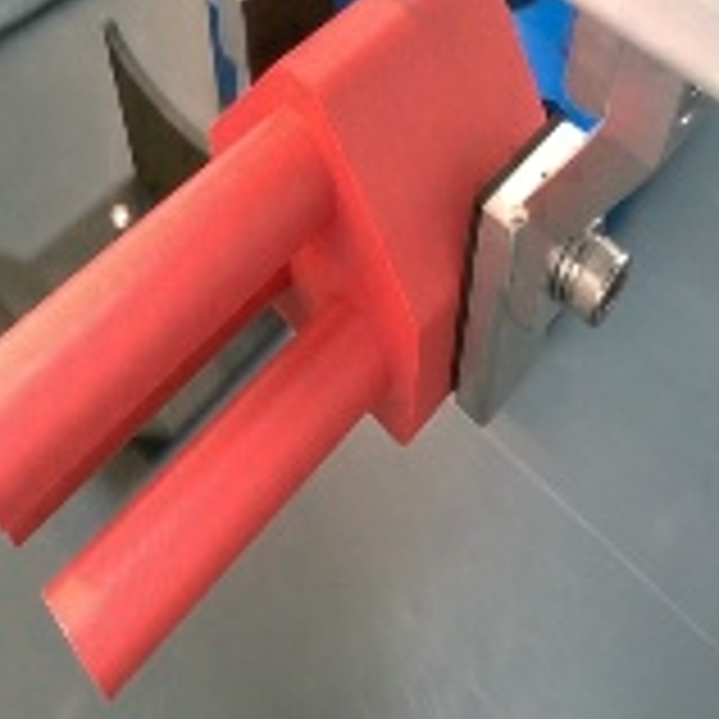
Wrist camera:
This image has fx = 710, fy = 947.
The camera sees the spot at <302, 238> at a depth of 11 cm.
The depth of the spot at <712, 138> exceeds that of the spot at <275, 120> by 32 cm.
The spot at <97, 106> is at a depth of 44 cm.
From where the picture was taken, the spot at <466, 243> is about 12 cm away.
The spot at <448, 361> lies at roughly 13 cm from the camera.
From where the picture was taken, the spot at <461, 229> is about 12 cm away.
